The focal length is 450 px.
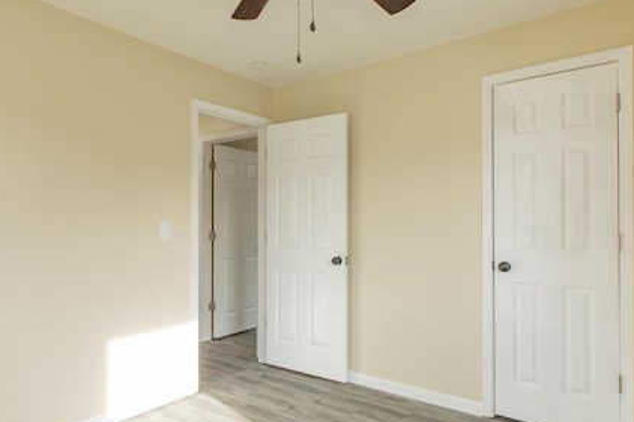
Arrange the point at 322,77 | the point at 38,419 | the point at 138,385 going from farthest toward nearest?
the point at 322,77
the point at 138,385
the point at 38,419

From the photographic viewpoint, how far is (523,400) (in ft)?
9.25

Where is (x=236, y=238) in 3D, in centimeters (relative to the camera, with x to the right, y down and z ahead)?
(-91, 30, 490)

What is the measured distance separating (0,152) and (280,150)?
2.07 meters

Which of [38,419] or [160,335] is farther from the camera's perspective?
[160,335]

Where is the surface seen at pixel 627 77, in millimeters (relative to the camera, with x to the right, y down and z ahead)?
(1641, -710, 2544)

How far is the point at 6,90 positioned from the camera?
2.25 m

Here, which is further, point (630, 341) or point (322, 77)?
point (322, 77)

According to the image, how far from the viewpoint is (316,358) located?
3582 millimetres

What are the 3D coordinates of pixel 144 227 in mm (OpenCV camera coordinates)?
(-1151, 111, 2892)

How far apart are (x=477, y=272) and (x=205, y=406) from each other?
2.03m

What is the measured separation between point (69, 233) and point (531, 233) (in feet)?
8.96

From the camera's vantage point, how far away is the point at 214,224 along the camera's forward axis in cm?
467

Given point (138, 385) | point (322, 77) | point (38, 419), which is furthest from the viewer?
point (322, 77)

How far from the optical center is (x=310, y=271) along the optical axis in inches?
143

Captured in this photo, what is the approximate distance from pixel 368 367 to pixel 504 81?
7.21ft

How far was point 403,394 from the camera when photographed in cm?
325

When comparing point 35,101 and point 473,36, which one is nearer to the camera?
point 35,101

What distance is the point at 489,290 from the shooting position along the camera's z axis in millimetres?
2933

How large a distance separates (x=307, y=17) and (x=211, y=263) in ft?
9.15

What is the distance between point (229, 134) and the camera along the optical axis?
4283 millimetres

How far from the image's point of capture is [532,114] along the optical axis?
282cm

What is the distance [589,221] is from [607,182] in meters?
0.23
